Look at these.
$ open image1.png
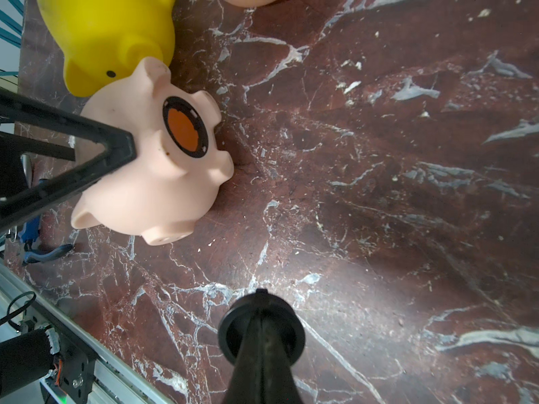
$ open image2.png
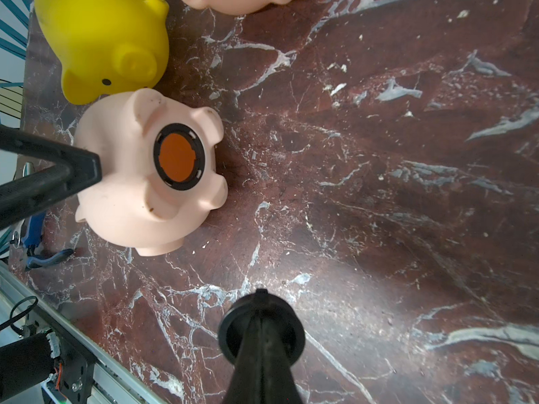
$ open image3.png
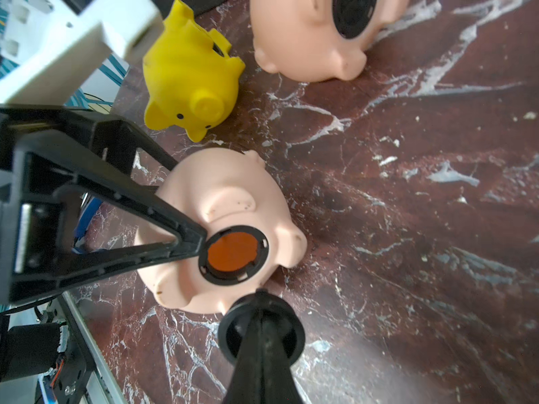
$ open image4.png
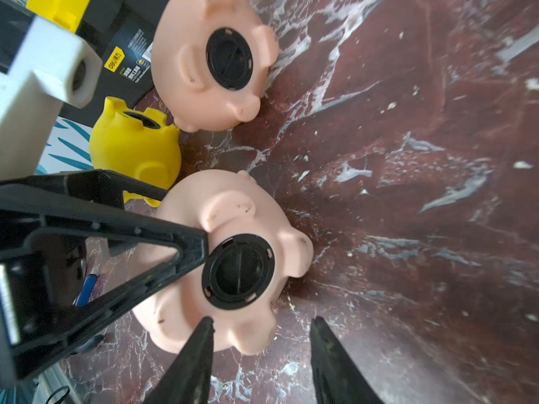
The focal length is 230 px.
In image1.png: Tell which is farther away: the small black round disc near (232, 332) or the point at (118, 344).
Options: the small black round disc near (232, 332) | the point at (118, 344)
the point at (118, 344)
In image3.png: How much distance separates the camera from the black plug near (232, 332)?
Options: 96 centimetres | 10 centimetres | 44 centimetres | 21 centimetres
10 centimetres
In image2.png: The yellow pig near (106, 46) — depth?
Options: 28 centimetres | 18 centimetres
18 centimetres
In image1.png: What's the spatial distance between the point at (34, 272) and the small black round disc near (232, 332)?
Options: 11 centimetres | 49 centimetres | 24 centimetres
49 centimetres
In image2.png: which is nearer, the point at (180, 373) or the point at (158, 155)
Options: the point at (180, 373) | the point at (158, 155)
the point at (158, 155)
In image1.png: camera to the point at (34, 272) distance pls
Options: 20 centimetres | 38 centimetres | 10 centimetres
38 centimetres
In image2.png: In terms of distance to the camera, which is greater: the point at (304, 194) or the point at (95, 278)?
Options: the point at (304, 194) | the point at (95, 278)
the point at (95, 278)
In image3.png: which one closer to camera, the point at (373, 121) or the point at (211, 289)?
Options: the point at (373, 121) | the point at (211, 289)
the point at (211, 289)
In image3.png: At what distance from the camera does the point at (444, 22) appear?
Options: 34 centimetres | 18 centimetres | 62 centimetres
18 centimetres
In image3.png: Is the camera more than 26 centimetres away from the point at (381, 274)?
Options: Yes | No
No
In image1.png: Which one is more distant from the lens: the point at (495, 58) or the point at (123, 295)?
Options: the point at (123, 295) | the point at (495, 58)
the point at (123, 295)
